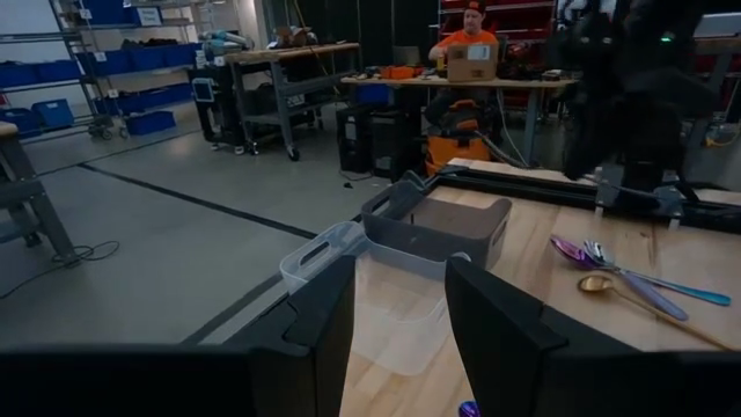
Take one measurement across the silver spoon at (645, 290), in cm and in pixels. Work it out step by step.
Actual size ≈ 15.6 cm
Endpoints: (584, 243), (682, 320)
Apparent size = √((682 - 584)² + (320 - 243)²) = 125 px
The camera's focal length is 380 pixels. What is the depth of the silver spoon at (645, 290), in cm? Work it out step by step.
Distance from the camera = focal length · actual size / apparent size = 380 · 15.6 / 125 = 47.4 cm
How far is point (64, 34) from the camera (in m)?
4.64
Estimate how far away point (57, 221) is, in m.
2.16
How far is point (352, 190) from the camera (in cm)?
298.8
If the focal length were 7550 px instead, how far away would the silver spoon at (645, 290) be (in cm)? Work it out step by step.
Distance from the camera = focal length · actual size / apparent size = 7550 · 15.6 / 125 = 942.2 cm
